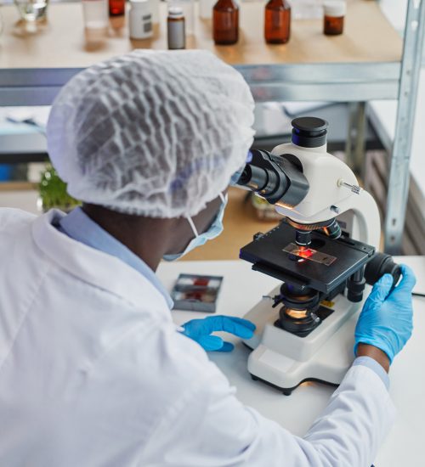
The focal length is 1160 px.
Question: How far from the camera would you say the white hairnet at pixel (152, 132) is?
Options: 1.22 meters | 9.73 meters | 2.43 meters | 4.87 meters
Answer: 1.22 meters

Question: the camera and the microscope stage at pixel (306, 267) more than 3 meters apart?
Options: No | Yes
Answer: No

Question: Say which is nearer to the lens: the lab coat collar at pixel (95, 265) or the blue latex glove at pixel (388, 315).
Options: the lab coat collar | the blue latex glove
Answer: the lab coat collar

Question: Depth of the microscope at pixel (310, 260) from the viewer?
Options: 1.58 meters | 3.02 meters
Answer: 1.58 meters

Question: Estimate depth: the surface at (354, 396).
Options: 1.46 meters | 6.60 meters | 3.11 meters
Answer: 1.46 meters

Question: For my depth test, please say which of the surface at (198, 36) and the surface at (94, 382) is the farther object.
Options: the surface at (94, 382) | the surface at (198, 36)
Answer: the surface at (198, 36)

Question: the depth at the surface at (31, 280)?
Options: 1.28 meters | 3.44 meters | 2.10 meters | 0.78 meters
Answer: 1.28 meters

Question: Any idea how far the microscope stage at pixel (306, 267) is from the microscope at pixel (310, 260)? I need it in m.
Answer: 0.02 meters.

